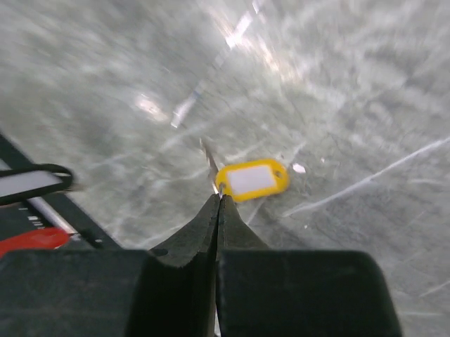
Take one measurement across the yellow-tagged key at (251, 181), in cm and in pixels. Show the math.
Physical size ~ 2.3 cm
Edge pixels: (247, 162), (256, 197)
Apparent size = sqrt((256 - 247)**2 + (197 - 162)**2) = 36 px
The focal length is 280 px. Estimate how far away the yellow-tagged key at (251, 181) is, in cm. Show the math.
Depth = focal length * physical size / apparent size = 280 * 2.3 / 36 = 17.9 cm
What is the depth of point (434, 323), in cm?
16.6
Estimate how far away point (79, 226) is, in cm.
22.6
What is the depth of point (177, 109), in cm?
19.3
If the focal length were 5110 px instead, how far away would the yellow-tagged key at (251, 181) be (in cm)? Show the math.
Depth = focal length * physical size / apparent size = 5110 * 2.3 / 36 = 326.5 cm
